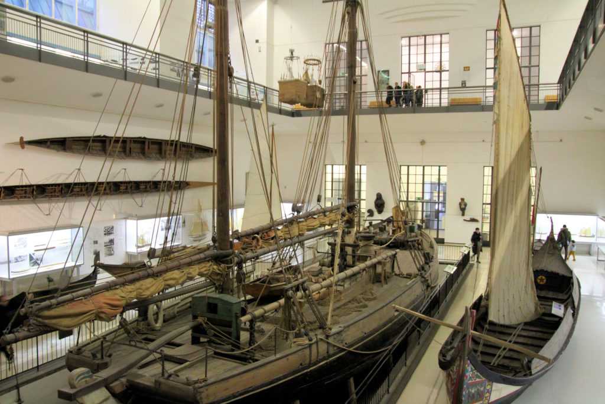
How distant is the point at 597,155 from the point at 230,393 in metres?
16.5

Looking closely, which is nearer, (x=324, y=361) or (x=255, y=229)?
(x=324, y=361)

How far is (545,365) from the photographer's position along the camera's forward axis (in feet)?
19.3

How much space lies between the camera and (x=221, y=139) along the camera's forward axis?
5.84m

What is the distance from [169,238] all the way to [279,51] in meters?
11.6

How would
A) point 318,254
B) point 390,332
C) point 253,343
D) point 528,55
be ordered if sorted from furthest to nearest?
point 528,55
point 318,254
point 390,332
point 253,343

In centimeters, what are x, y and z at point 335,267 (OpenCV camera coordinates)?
(47, 91, 609)

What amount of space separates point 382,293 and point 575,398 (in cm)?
315

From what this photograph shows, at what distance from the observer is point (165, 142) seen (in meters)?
12.0

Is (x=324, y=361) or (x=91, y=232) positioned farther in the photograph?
(x=91, y=232)

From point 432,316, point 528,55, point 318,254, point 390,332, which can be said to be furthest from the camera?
point 528,55

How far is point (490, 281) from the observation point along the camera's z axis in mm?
5738

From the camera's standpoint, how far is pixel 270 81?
19.4 m

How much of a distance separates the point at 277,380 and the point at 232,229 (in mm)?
2214

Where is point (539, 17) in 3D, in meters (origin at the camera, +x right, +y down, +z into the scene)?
(8.82, -6.86, 16.22)

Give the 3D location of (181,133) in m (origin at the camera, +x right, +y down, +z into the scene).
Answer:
(-3.77, -2.14, 13.60)

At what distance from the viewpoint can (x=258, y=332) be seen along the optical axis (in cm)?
604

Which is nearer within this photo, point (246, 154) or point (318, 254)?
point (318, 254)

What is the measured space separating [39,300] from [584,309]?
35.7ft

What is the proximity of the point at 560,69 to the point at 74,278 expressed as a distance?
57.5ft

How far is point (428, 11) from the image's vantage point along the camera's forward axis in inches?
687

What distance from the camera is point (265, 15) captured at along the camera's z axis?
62.5 ft

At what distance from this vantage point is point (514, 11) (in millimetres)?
16500
